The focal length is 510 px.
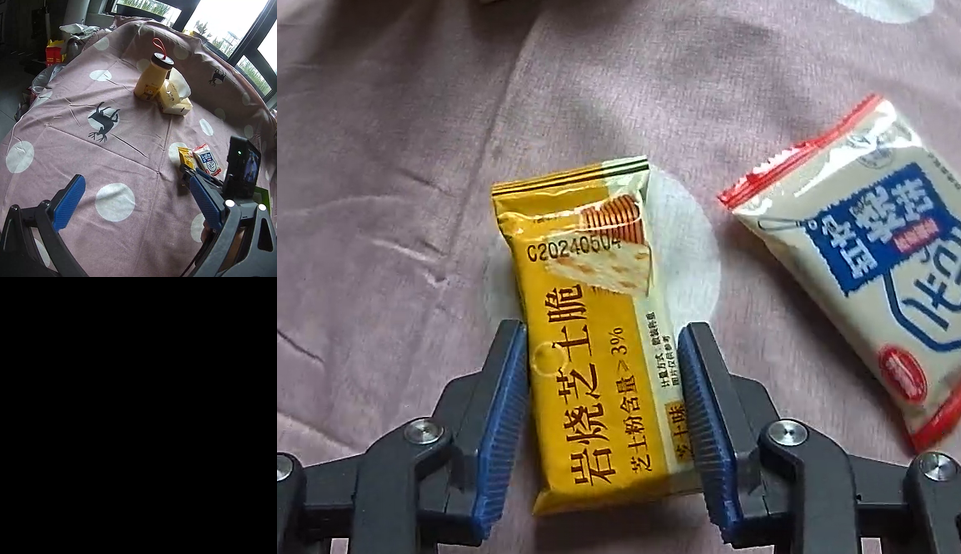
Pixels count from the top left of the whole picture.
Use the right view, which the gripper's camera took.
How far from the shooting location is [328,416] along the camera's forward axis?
0.131m

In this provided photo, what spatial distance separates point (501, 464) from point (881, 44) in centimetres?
19.4

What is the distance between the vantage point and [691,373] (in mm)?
106

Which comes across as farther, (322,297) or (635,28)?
(635,28)

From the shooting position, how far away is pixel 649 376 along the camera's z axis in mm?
113

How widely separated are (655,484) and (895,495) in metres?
0.053

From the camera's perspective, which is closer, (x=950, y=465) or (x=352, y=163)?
(x=950, y=465)

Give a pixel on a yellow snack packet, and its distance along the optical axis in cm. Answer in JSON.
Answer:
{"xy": [593, 351], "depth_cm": 11.5}

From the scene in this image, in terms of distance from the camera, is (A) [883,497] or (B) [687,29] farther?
(B) [687,29]

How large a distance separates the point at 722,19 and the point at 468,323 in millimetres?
141

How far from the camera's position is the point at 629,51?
0.173 meters

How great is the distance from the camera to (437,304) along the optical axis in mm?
143

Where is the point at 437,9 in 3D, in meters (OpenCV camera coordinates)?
(-0.079, -0.114, 0.190)

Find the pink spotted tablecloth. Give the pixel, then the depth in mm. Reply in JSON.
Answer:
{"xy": [359, 152], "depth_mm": 164}

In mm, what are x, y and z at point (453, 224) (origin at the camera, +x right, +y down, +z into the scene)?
(-51, -16, 152)

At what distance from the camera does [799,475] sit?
0.075 metres

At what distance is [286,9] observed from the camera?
19.9cm

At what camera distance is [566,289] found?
12.0 cm

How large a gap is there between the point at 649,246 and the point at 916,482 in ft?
0.266
